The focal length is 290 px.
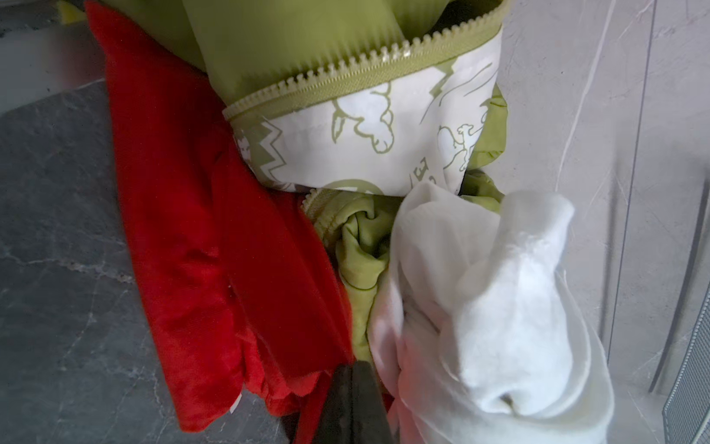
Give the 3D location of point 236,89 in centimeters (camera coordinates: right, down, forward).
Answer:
(-4.3, -4.5, 10.4)

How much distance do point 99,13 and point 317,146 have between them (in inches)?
3.52

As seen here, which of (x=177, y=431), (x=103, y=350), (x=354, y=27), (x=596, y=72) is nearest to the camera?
(x=354, y=27)

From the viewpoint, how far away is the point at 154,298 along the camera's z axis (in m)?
0.12

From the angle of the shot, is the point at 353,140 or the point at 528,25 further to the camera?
the point at 528,25

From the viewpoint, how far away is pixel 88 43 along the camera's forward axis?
11.8cm

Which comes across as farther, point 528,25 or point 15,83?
point 528,25

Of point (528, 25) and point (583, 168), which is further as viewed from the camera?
point (583, 168)

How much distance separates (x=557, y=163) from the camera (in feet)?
1.19

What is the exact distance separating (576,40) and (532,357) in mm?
335

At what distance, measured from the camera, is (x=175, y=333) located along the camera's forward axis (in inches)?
4.95

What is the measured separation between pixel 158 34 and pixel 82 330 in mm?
108

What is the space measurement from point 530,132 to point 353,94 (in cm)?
34.1

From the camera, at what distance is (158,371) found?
13.0 centimetres

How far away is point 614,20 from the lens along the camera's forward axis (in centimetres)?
26.9

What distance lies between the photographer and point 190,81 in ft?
0.39

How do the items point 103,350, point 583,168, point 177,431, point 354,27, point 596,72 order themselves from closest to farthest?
point 354,27, point 103,350, point 177,431, point 596,72, point 583,168

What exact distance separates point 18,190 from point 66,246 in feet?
0.07

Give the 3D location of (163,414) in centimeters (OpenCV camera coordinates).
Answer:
(-8.6, 8.1, 13.2)

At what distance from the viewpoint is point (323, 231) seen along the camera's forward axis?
0.414 ft

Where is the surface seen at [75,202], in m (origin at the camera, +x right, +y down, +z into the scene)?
(-0.104, -0.007, 0.108)

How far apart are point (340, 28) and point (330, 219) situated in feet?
0.21

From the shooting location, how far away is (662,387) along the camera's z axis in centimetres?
50.9
